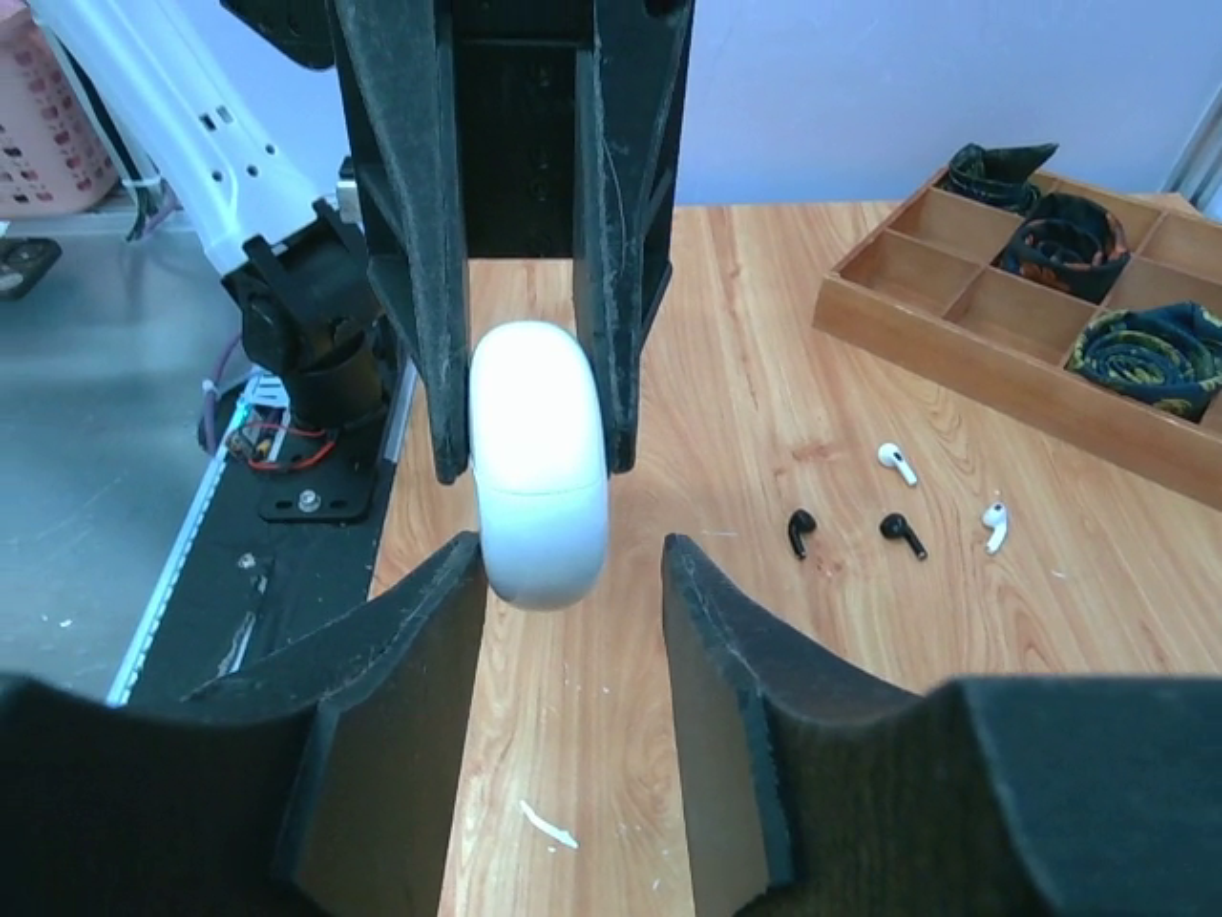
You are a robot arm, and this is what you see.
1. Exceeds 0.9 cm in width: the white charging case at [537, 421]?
yep
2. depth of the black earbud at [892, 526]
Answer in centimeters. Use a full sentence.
Measured from the camera, the black earbud at [892, 526] is 45.3 cm away.
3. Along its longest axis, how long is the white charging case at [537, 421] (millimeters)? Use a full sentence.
The span of the white charging case at [537, 421] along its longest direction is 46 mm.
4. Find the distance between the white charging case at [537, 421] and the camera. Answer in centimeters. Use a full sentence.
From the lens, the white charging case at [537, 421] is about 10.7 cm away.
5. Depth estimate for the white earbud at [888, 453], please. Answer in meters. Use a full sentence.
The white earbud at [888, 453] is at a depth of 0.488 m.
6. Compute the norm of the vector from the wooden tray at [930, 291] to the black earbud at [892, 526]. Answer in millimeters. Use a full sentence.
The distance of the wooden tray at [930, 291] from the black earbud at [892, 526] is about 240 mm.
